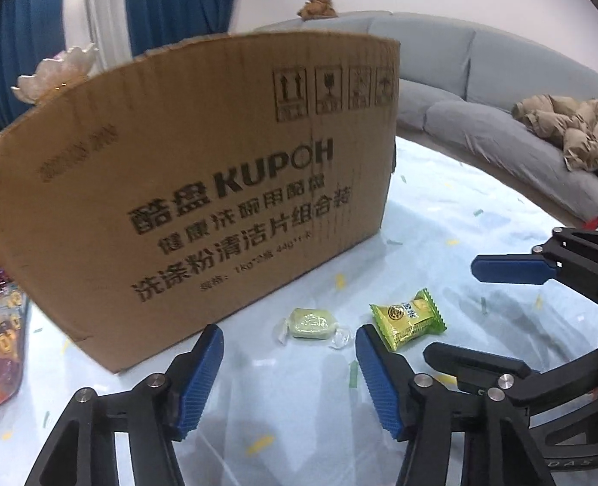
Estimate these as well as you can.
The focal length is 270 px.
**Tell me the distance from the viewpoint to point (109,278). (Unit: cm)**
9.4

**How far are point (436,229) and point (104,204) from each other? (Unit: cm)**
23.8

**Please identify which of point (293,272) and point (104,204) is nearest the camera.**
point (104,204)

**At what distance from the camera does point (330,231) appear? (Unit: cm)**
17.2

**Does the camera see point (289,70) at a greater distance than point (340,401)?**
no

